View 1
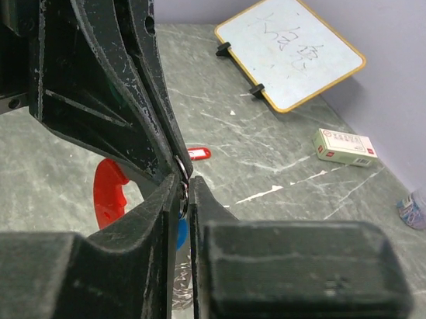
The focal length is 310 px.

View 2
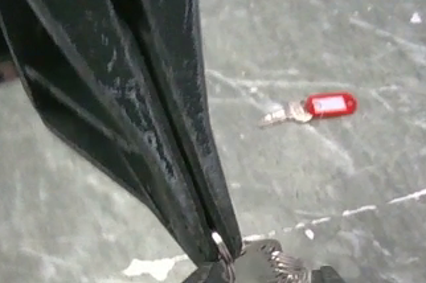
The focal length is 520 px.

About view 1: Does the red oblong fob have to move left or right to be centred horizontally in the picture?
right
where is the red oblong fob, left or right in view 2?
right
